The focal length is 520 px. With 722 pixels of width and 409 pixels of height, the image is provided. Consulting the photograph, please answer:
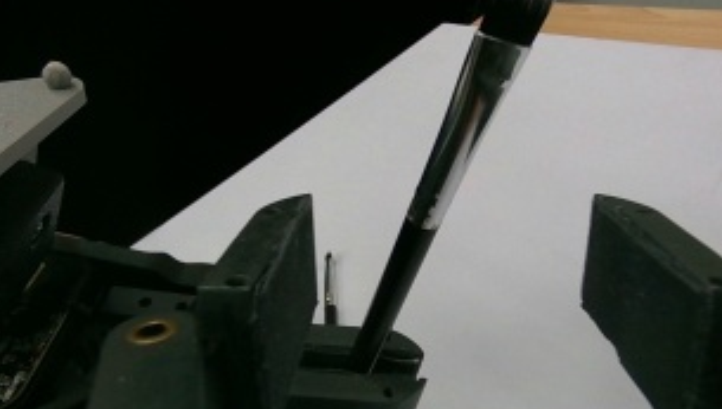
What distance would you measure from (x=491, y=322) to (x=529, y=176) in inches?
4.65

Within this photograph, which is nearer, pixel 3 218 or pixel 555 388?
pixel 3 218

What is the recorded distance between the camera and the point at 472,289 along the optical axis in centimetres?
28.9

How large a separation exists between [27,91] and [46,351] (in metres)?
0.062

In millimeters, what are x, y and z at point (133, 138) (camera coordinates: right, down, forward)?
(-413, -122, 979)

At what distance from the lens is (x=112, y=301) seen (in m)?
0.149

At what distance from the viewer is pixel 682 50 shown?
371 millimetres

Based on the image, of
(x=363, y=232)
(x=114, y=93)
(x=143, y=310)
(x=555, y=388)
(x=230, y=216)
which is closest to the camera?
(x=143, y=310)

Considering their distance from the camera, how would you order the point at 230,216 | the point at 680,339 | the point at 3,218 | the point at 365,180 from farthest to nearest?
the point at 230,216, the point at 365,180, the point at 3,218, the point at 680,339

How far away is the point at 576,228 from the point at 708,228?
67mm

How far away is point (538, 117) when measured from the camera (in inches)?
15.14

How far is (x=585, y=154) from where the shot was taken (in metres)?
0.332

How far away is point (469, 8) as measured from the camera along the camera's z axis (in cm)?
148.2

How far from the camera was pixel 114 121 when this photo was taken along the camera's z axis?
952 mm

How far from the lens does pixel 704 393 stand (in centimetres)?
6.8

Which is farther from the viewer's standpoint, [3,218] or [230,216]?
[230,216]

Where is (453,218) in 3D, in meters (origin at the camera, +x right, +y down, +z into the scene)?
(0.062, 0.009, 0.339)

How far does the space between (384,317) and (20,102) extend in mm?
93

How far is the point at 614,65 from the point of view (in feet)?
1.292

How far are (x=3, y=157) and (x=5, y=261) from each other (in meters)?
0.027

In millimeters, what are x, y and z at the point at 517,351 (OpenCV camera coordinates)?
(77, 72, 248)

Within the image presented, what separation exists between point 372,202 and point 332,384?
0.838 feet

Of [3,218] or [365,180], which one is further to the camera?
[365,180]
